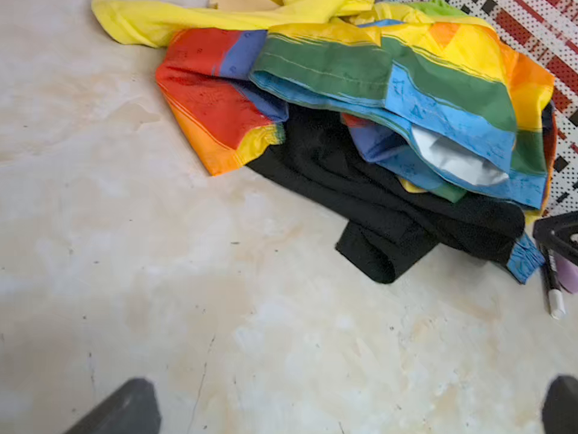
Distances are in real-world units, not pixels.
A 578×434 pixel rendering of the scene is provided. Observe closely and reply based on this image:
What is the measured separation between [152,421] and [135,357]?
0.163 metres

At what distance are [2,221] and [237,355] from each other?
0.529 ft

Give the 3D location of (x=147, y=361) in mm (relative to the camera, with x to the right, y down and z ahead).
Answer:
(-79, 76, 260)

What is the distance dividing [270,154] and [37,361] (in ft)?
0.744

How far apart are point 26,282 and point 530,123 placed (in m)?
0.512

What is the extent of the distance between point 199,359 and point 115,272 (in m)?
0.074

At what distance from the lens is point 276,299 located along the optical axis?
317 millimetres

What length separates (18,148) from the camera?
0.305 meters

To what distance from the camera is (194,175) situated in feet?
1.159

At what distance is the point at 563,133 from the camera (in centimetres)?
57.6

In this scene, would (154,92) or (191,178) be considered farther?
(154,92)

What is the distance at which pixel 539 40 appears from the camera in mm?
567

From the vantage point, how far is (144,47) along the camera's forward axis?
1.396ft

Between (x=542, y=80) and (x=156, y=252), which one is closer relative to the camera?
(x=156, y=252)

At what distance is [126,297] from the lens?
27.6 cm

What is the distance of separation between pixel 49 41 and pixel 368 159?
29.8 cm

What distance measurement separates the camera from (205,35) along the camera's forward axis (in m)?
0.386

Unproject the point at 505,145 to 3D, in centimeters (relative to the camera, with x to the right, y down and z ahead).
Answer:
(22.4, -6.8, 38.7)

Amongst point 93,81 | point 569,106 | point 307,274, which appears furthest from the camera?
point 569,106

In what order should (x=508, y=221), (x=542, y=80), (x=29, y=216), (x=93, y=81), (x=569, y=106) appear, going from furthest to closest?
(x=569, y=106)
(x=542, y=80)
(x=508, y=221)
(x=93, y=81)
(x=29, y=216)

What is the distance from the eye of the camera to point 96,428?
3.46 inches

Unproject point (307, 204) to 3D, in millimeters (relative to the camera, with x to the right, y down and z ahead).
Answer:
(19, -13, 388)

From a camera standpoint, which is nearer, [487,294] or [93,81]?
[93,81]
